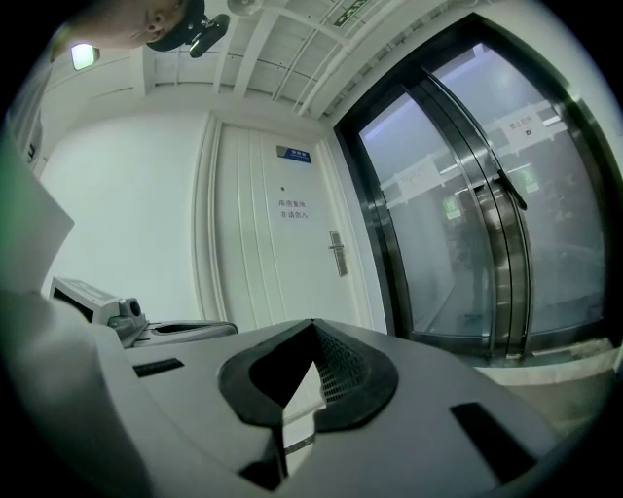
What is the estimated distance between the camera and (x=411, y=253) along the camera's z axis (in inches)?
39.55

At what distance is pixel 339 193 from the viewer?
1.09m

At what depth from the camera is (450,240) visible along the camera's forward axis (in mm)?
755

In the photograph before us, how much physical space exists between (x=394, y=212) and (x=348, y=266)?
23.07 inches

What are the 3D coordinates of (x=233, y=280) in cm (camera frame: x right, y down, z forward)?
(-38.4, 15.8, 63.9)

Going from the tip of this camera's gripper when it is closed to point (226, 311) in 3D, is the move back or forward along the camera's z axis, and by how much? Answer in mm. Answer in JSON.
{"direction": "forward", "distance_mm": 481}

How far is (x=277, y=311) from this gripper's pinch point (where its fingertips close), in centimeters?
70.1

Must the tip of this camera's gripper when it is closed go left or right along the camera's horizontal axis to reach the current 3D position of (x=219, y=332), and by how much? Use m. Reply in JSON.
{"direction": "left", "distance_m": 0.091}

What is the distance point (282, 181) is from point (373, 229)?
785 mm

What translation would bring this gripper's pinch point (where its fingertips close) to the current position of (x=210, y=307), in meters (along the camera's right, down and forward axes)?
(-0.435, 0.207, 0.423)

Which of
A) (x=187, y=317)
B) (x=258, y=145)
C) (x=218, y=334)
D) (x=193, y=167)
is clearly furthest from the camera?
(x=258, y=145)

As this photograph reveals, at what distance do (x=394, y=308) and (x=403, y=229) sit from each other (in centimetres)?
64.8

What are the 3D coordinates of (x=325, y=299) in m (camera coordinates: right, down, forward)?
(0.073, 0.325, 0.890)

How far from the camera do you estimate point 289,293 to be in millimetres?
779

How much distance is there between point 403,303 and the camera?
1065 millimetres

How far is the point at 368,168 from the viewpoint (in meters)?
1.21

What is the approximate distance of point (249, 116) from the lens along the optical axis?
836mm

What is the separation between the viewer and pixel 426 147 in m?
0.77

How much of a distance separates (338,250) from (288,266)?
38.3 cm

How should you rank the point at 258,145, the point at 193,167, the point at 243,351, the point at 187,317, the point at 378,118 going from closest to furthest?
the point at 243,351 < the point at 187,317 < the point at 193,167 < the point at 258,145 < the point at 378,118

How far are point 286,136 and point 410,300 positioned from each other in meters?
1.65

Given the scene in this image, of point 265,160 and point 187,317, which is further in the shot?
point 265,160

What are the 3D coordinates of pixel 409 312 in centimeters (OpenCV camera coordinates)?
(78.0, 53.6, 102.3)

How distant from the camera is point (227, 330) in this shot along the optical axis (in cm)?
13.4

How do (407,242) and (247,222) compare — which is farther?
(407,242)

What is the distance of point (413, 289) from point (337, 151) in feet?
4.53
